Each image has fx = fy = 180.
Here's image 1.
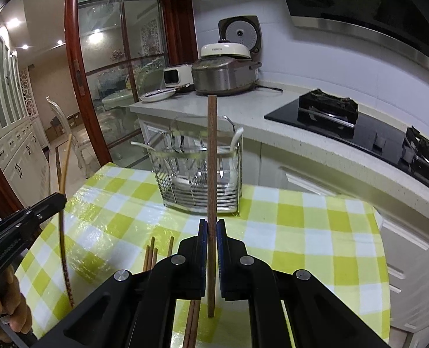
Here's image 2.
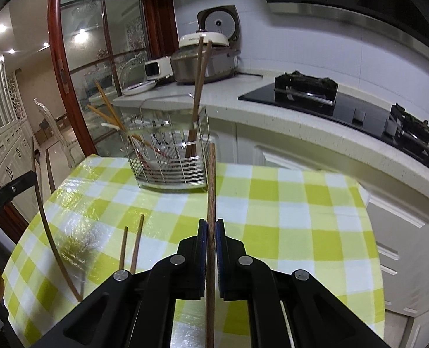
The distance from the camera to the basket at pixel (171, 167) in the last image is 12.0 inches.
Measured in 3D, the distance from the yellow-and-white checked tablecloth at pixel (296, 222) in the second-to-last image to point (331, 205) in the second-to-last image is 4.0 inches.
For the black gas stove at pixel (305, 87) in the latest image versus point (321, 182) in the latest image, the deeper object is the black gas stove at pixel (305, 87) in the latest image.
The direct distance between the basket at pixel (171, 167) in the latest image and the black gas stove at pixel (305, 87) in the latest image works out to 19.1 inches.
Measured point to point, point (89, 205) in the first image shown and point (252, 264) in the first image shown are 18.4 inches apart.
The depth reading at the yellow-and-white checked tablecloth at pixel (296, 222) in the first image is 12.3 inches.
